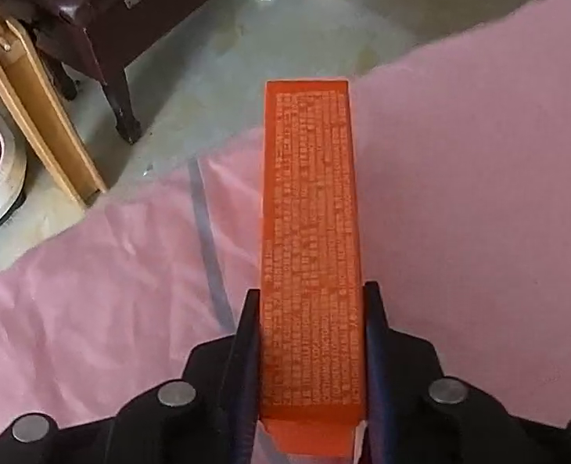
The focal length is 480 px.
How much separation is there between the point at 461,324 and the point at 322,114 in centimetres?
7.5

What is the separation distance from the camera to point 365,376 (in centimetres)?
10.2

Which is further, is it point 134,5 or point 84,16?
point 134,5

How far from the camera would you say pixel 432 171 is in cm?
16.1

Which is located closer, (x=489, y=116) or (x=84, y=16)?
(x=489, y=116)

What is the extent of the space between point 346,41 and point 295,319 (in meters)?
1.286

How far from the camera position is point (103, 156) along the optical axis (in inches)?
42.66

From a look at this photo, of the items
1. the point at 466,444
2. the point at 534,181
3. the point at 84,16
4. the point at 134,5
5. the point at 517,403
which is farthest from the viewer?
the point at 134,5

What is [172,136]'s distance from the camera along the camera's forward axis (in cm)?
110.9

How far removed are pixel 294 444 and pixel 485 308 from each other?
0.072 m

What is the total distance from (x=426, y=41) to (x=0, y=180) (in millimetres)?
1184

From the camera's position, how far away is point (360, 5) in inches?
52.44

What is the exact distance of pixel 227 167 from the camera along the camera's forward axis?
16.4 cm

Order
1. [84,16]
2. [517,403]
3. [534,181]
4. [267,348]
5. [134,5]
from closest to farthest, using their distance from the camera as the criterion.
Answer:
[267,348], [517,403], [534,181], [84,16], [134,5]

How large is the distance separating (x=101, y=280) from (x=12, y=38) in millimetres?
703

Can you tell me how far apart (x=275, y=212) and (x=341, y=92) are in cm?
4.1

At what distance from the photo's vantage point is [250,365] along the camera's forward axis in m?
0.096

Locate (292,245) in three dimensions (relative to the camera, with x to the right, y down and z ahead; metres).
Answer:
(0.002, 0.003, 0.115)

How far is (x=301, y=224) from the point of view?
0.117 meters

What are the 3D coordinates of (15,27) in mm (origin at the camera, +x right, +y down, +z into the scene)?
(-443, -314, 634)

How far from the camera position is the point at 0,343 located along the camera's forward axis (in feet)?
0.435

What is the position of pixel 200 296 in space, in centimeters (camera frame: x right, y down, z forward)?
(-2.6, 2.0, 14.3)

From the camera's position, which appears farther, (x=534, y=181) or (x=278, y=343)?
(x=534, y=181)
